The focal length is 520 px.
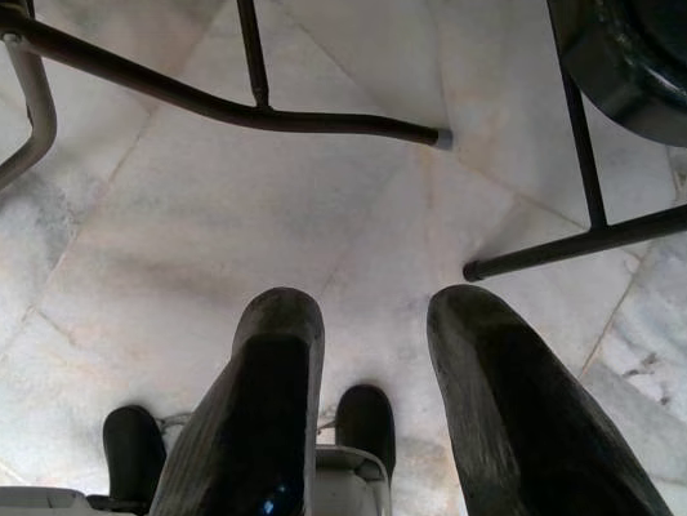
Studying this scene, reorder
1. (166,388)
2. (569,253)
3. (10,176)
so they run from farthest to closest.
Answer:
(166,388) > (10,176) > (569,253)

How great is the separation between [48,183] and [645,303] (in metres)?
0.801

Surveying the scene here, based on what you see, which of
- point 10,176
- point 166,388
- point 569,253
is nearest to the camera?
point 569,253

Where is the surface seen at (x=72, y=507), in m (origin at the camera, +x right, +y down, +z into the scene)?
(-0.215, 0.198, 0.411)

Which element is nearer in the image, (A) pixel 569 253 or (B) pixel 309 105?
(A) pixel 569 253

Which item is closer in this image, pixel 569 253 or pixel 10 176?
pixel 569 253

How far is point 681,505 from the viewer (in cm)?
61.6

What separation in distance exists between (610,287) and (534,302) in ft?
0.320

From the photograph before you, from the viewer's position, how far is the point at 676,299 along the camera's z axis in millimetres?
634

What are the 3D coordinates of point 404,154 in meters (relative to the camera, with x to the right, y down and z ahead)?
(0.078, -0.132, 0.665)

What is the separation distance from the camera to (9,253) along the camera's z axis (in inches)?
28.31

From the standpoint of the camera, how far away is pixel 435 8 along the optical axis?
26.57 inches

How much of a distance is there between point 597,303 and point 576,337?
50mm

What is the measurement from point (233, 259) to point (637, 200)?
0.518m

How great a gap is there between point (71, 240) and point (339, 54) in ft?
1.433

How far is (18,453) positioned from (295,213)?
0.480 metres

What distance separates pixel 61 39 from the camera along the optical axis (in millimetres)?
419

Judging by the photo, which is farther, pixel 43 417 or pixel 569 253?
pixel 43 417

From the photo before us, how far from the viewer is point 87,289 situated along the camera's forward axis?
69.8 cm

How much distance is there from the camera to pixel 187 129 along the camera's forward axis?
697 mm

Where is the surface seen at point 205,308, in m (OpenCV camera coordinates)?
(-0.178, 0.067, 0.676)

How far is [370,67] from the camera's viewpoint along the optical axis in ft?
2.233

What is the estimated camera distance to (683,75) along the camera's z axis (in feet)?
0.778
